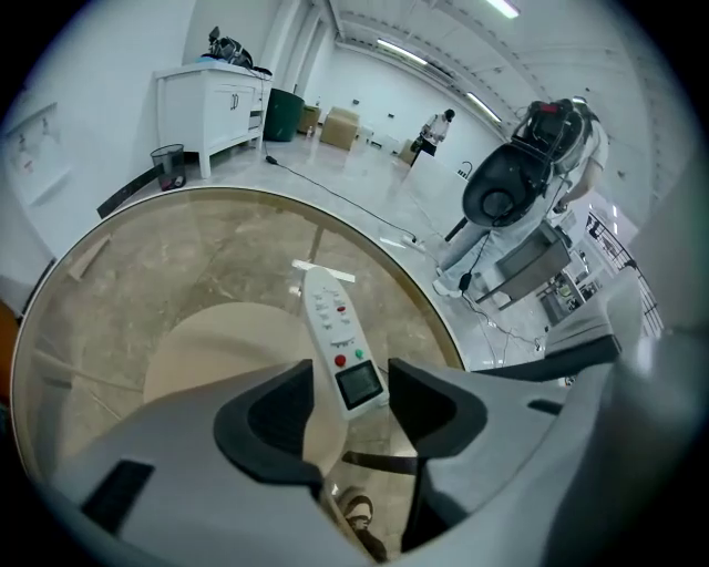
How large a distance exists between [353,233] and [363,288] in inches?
3.59

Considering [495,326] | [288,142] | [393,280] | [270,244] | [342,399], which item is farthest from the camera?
[288,142]

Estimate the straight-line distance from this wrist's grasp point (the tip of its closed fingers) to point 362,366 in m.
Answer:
0.014

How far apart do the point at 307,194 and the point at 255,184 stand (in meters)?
0.388

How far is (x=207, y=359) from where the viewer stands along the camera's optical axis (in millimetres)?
263

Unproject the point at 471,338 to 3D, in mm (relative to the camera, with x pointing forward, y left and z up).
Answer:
(879, -737, -357)

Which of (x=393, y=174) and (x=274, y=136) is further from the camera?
(x=393, y=174)

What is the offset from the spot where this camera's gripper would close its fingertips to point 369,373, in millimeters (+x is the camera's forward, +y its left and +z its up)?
(7, -5, -17)

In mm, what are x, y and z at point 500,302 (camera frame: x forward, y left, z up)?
(1253, -1376, -206)

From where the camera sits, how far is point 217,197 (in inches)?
8.26

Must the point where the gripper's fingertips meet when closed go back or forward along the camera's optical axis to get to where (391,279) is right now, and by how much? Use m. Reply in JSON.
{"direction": "forward", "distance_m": 0.141}

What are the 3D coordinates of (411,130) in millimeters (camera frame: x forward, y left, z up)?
(3702, -1709, 4365)

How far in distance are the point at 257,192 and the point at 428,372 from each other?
12.39 inches

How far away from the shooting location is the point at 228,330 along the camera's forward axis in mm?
312

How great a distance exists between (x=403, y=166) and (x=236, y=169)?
3667mm

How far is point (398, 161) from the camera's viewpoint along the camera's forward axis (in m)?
3.659

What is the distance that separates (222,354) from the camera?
281 millimetres

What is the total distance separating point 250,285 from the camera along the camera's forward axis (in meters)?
0.333

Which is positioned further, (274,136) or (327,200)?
(274,136)

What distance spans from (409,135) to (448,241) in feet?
14.848

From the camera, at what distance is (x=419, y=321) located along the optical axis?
0.227 m

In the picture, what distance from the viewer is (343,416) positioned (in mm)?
95

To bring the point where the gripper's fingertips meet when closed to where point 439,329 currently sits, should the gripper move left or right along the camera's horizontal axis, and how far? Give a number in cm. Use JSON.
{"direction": "right", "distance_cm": 11.1}

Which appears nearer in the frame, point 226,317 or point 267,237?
point 267,237

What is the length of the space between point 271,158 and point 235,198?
5.056 feet

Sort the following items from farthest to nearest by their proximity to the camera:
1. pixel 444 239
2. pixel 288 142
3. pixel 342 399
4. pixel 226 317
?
pixel 288 142
pixel 444 239
pixel 226 317
pixel 342 399

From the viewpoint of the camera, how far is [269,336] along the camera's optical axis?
1.128ft
